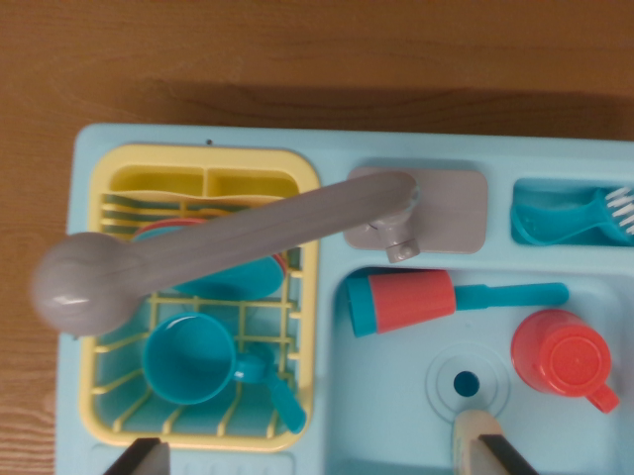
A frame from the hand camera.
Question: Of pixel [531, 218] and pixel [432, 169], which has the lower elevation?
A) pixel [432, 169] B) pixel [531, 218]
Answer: B)

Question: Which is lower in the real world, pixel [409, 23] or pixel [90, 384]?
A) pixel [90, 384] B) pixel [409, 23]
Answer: B)

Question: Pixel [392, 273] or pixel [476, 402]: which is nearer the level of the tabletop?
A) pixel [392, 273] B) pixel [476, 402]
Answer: B)

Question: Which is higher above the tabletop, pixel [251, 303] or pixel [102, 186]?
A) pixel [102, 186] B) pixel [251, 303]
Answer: A)

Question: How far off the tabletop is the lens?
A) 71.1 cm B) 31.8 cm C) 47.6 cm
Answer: C)

